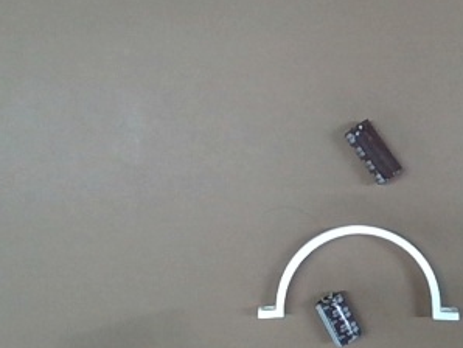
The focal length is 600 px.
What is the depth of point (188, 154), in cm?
61.9
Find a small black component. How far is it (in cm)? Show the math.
Location: (365, 140)
Edge pixels: (354, 126), (391, 178)
Apparent span = √((391 − 354)² + (178 − 126)²) = 64 px
True span ≈ 6.3 cm
Distance from the camera = focal length × true span / apparent span = 600 × 6.3 / 64 = 59.1 cm
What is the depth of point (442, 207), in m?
0.615
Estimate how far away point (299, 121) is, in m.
0.618
